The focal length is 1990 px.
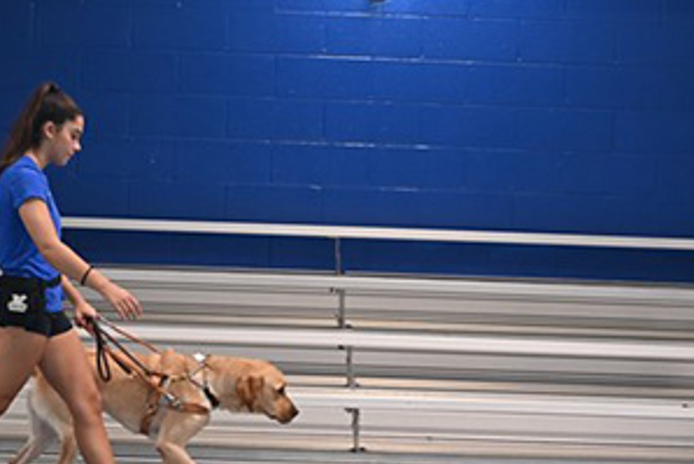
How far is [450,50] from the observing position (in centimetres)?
1025

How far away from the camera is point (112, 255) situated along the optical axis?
10.2 metres

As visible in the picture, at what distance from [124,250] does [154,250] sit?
156 millimetres

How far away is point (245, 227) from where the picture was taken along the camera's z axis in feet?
32.4

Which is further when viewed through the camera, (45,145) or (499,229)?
(499,229)

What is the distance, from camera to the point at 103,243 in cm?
1016

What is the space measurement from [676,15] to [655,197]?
0.95 meters

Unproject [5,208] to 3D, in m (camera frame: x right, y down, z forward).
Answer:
(-1.24, -0.08, 7.15)

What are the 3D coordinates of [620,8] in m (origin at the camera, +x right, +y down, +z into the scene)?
(1.41, -1.16, 10.38)

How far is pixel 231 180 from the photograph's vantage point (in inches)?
401

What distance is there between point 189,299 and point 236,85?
1.15 m

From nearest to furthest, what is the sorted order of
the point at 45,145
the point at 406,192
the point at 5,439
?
the point at 45,145 → the point at 5,439 → the point at 406,192

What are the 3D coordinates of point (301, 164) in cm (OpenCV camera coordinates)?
(-23, -35, 1019)

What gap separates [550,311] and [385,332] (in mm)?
1033

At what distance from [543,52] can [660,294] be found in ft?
4.59

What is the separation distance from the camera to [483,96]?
1028 centimetres

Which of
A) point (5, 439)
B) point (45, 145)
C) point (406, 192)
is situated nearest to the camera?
point (45, 145)

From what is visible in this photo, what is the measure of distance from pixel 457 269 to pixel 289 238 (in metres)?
0.88

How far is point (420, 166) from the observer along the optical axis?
33.7 feet

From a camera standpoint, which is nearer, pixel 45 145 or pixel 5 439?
pixel 45 145

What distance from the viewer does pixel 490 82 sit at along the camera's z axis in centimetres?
1028

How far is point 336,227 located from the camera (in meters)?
10.1
